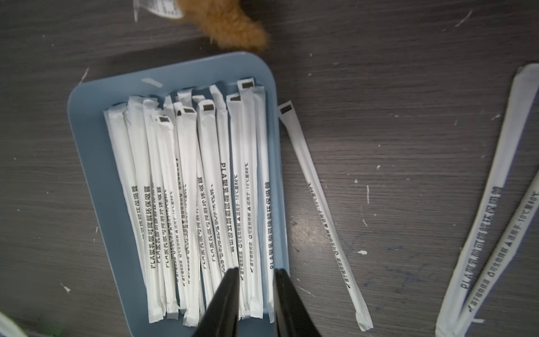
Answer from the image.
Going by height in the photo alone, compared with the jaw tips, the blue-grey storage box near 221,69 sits higher.
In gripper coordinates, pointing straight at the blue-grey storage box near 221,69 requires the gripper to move up.
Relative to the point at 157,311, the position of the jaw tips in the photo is higher.
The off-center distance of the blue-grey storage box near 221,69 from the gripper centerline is 3.3cm left.
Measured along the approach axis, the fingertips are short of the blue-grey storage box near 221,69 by 10.3cm.
